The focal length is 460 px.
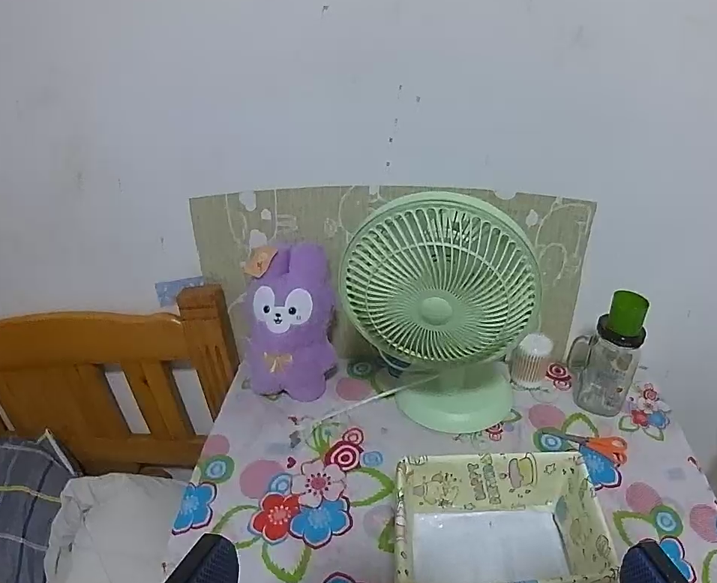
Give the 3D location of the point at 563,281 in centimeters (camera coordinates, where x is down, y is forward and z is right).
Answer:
(-2.6, 68.1, 32.0)

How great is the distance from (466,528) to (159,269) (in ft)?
2.021

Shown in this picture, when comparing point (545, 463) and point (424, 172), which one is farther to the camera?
point (424, 172)

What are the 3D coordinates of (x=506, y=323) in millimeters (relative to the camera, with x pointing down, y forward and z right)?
(32, 474, 157)

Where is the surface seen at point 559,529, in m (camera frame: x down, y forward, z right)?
(0.262, 0.433, 0.225)

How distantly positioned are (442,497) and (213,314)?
0.451 metres

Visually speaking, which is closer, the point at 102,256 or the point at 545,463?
the point at 545,463

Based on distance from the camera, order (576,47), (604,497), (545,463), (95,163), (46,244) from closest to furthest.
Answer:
(545,463) → (604,497) → (576,47) → (95,163) → (46,244)

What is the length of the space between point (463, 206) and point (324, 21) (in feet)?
1.120

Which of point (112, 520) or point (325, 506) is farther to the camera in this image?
point (112, 520)

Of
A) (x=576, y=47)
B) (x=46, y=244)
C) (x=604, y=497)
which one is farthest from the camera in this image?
(x=46, y=244)

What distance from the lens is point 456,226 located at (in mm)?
438

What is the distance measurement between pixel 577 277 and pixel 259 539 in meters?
0.595

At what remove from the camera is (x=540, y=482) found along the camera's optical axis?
1.445ft

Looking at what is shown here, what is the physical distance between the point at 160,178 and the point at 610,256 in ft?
2.310

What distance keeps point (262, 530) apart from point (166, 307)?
1.441 feet

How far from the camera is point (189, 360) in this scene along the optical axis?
79.8 centimetres

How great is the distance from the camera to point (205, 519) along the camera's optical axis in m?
0.492

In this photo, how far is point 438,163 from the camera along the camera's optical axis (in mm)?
624

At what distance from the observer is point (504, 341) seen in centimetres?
49.9

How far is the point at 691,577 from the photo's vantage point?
0.347 m

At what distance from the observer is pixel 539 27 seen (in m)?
0.516

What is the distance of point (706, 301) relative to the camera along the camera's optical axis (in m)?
0.655
